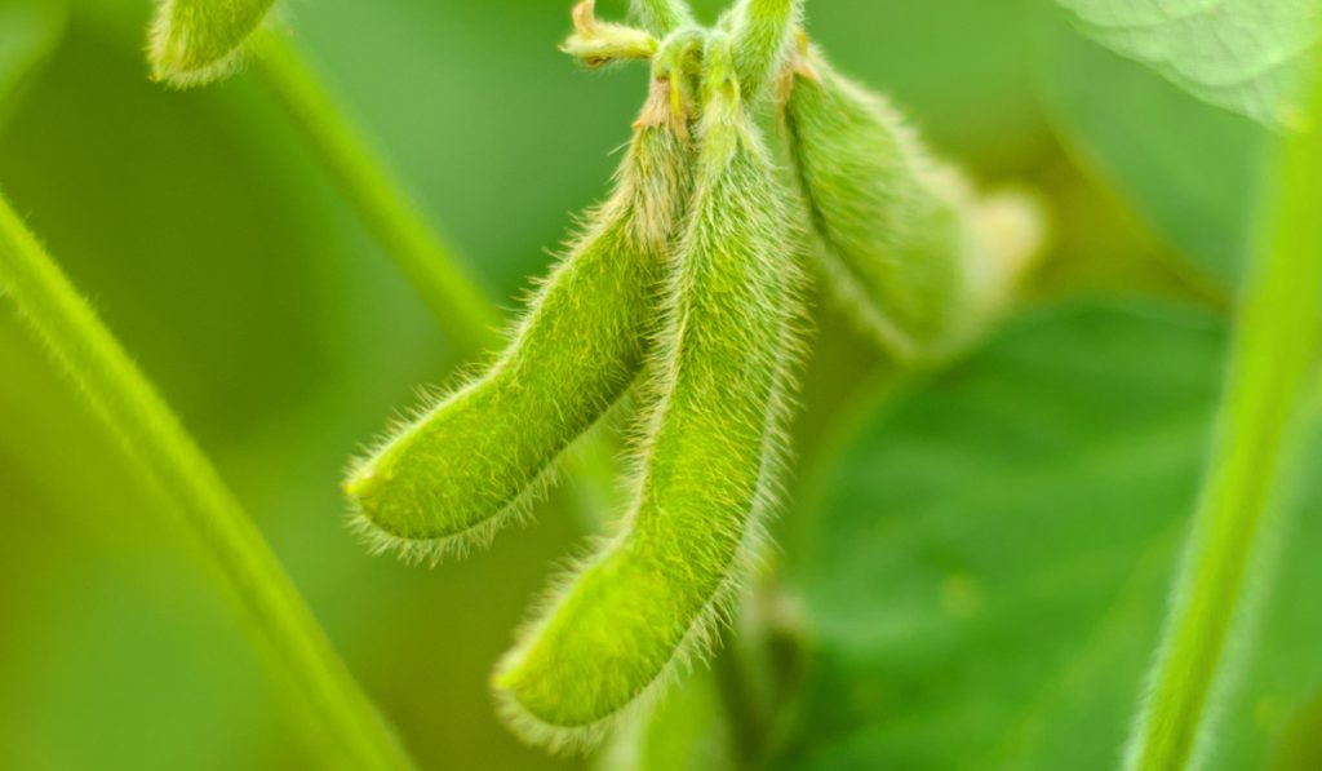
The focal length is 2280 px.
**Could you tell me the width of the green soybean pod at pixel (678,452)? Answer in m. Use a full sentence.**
The real width of the green soybean pod at pixel (678,452) is roughly 0.009 m.

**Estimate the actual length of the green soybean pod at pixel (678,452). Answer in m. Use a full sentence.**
Tip to tip, the green soybean pod at pixel (678,452) measures about 0.048 m.

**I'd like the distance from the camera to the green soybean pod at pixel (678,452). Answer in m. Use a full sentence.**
The camera sees the green soybean pod at pixel (678,452) at a depth of 0.152 m.

